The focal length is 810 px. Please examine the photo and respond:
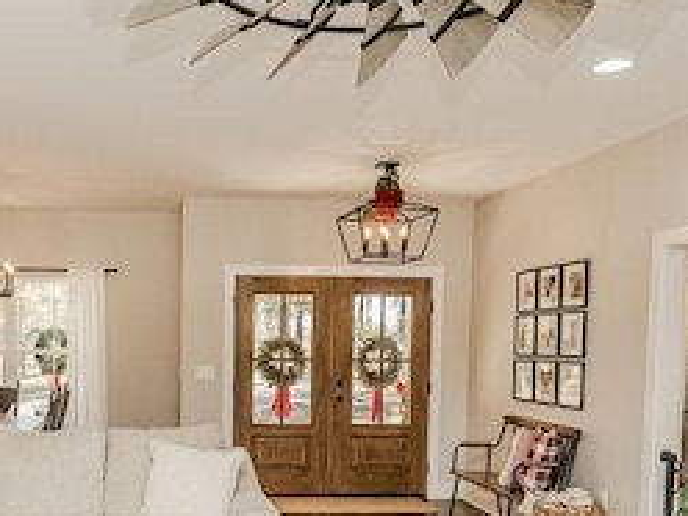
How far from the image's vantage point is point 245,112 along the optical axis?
174 inches

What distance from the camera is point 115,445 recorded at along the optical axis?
3990mm

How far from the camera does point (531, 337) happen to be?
6.42 meters

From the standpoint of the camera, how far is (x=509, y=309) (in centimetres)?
680

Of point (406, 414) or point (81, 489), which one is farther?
point (406, 414)

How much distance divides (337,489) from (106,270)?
2.93 metres

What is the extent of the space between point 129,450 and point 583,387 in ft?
10.3

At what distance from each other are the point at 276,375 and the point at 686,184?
3456 millimetres

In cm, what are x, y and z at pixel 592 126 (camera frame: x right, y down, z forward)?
(132, -69, 507)

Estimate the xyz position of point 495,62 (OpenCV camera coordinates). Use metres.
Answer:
(0.61, -0.82, 3.91)

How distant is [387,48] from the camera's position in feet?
7.25

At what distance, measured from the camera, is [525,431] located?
595 cm

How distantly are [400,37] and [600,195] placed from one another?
3.86 m

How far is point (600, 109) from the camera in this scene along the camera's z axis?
4723 mm

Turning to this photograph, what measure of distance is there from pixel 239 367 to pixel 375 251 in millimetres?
1641

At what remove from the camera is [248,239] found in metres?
7.00

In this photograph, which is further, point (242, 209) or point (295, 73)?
point (242, 209)

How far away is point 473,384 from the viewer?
24.2 ft

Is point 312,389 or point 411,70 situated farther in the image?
point 312,389

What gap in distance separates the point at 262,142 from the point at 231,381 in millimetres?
2514

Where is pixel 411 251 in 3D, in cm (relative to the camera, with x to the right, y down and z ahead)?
(53, -3, 737)
